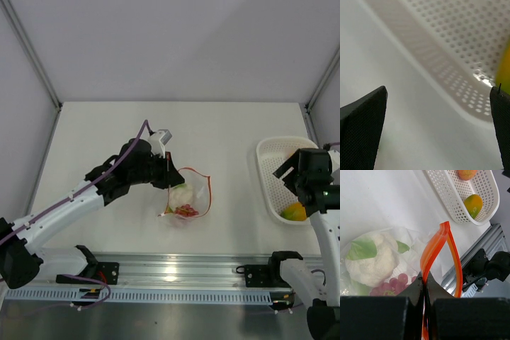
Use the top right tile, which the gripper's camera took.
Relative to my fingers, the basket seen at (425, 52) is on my left.
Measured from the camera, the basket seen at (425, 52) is 30.0 cm away.
